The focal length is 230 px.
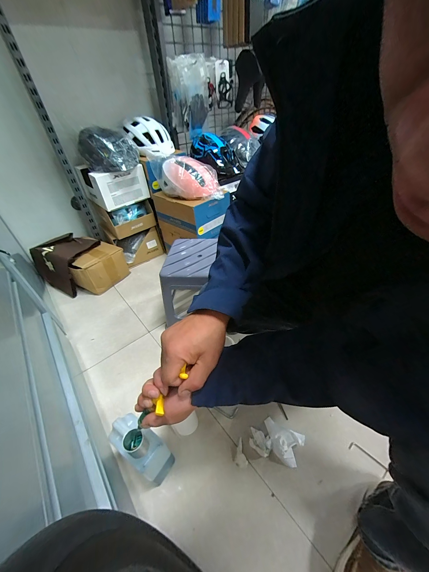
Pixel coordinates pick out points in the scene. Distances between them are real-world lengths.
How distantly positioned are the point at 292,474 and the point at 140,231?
3.825 ft

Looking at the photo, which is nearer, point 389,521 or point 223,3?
point 389,521

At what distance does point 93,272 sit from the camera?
3.411ft

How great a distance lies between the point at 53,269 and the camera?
1.043 meters

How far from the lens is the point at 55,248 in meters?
1.042

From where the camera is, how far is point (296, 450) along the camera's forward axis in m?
0.586

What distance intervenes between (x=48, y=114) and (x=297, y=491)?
1478 millimetres

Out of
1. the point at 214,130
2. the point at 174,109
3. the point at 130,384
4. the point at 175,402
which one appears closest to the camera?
the point at 175,402

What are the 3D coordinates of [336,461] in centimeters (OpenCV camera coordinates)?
(30.4, 43.7, 56.7)

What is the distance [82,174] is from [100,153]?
0.185 meters

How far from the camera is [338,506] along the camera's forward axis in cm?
50.5

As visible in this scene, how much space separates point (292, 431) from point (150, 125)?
1.325m

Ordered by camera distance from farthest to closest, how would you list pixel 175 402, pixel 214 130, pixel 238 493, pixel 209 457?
pixel 214 130, pixel 209 457, pixel 238 493, pixel 175 402

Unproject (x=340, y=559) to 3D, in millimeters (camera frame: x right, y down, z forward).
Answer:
(247, 537, 447)

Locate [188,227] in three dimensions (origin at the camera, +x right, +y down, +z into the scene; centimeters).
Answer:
(-12.2, -27.1, 106.5)

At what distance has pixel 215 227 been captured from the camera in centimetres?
108.7

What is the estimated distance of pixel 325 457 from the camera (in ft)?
1.883

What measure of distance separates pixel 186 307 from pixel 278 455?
0.628 meters

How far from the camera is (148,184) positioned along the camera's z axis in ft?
3.729

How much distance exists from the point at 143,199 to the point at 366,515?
50.76 inches

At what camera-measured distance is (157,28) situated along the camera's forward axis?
94.1 cm

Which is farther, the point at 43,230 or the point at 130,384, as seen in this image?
the point at 43,230

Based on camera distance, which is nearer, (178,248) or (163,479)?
(163,479)
